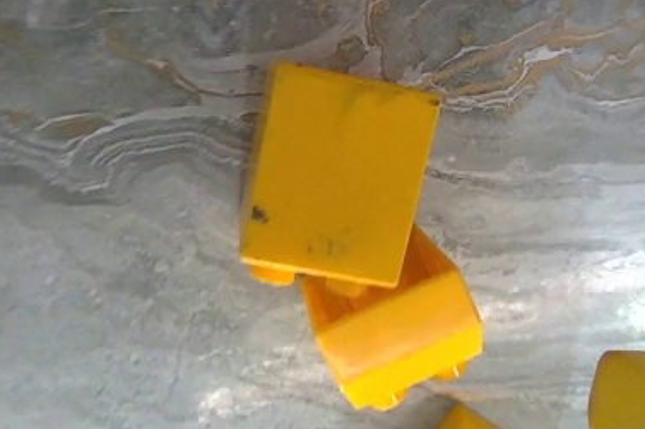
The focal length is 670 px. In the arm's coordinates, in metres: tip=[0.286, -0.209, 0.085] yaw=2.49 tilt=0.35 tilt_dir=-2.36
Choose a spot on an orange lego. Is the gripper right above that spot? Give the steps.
Orange lego: pixel (384, 339)
Spot straight below the gripper: (259, 294)
Offset right in the image ≈ 0.024 m
Offset up in the image ≈ -0.008 m
Image right, in the arm's axes = (cos(yaw), sin(yaw)) = (cos(2.49), sin(2.49)) = (-0.795, 0.606)
Image up, in the arm's axes = (-sin(yaw), cos(yaw)) = (-0.606, -0.795)
Move = offset right × image right + offset up × image up = 0.024 × (-0.795, 0.606) + (-0.008) × (-0.606, -0.795) = (-0.014, 0.021) m
Target = tip + move = (0.286, -0.209) + (-0.014, 0.021) = (0.272, -0.188) m
Distance to move = √((-0.014)² + 0.021²) = 0.025 m
Lined up (within 0.02 m)? 0.025 ≥ 0.02, so no
